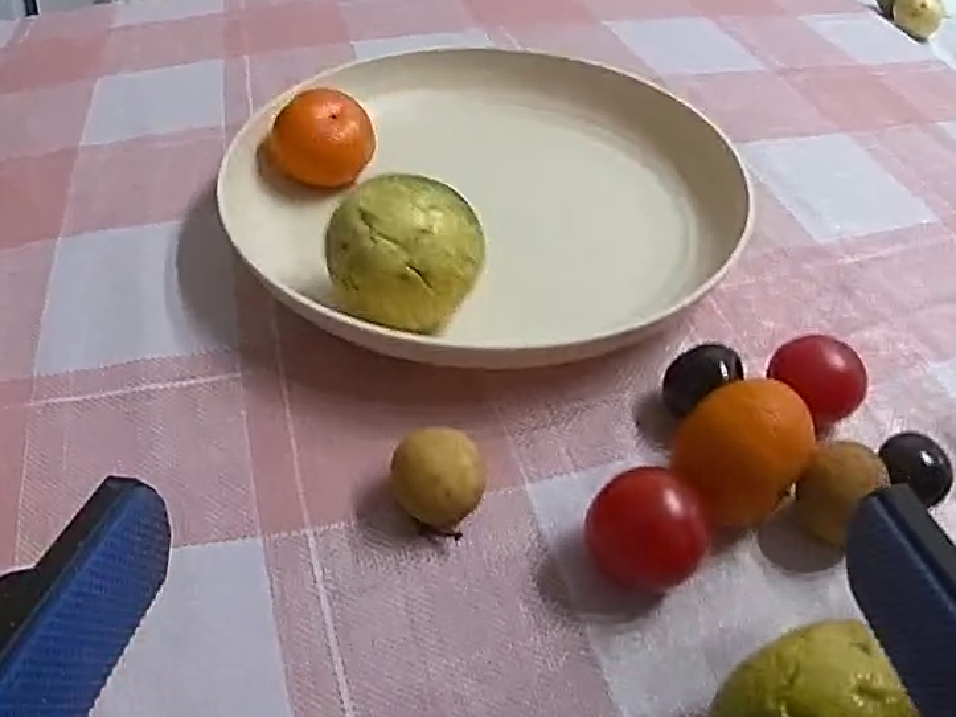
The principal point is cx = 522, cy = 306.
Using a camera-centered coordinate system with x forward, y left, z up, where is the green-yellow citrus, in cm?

27.3, 3.3, -0.1

